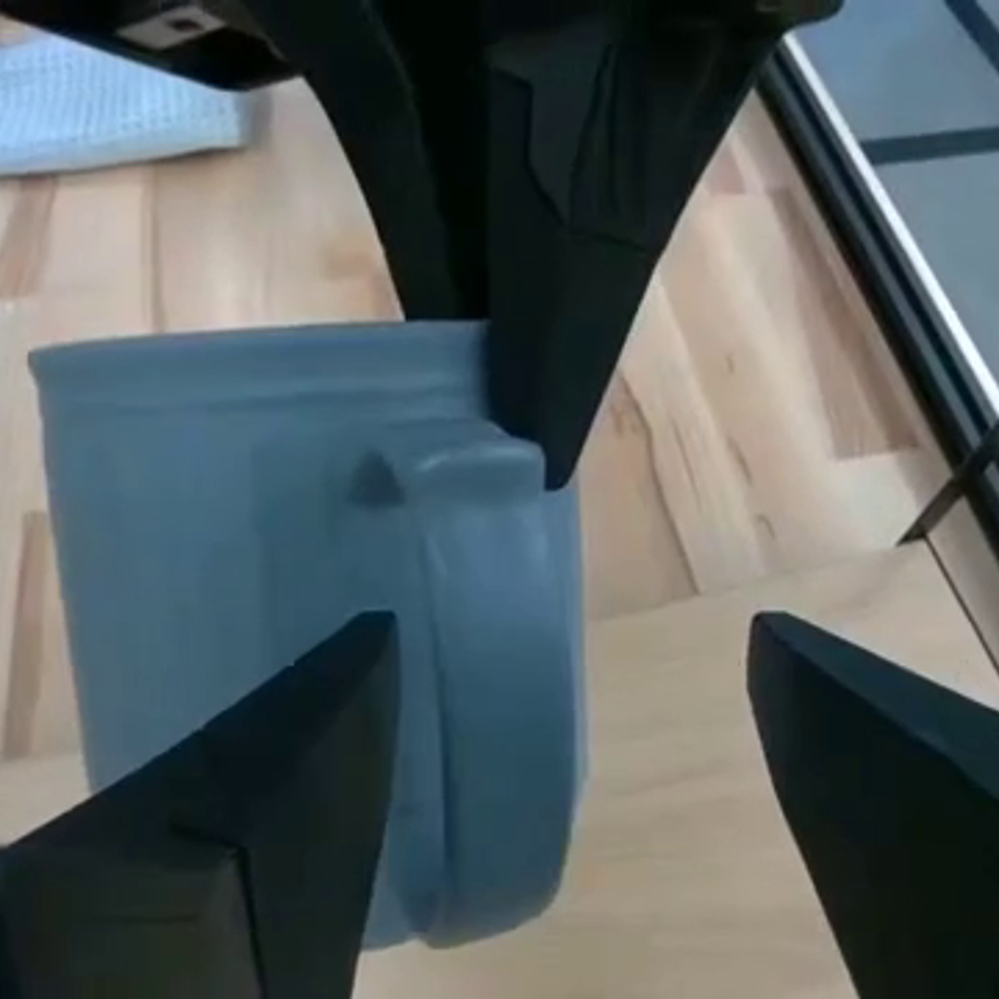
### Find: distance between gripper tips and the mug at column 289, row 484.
43mm.

